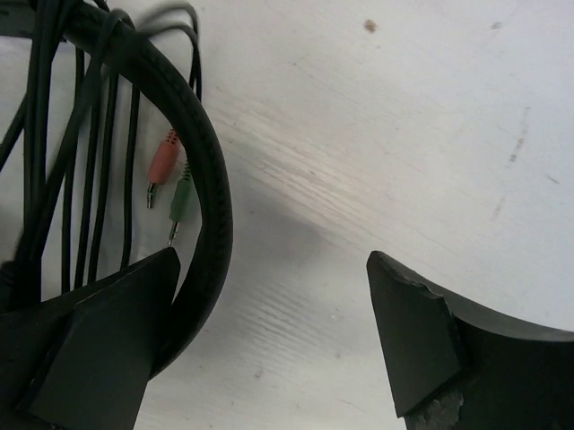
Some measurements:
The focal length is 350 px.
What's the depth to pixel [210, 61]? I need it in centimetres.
17.0cm
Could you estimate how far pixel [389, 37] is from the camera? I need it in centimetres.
18.3cm
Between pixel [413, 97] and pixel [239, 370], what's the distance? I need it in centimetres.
17.8cm
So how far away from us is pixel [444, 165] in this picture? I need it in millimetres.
199mm
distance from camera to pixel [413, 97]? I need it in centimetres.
19.0cm
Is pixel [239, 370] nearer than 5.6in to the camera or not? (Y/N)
N
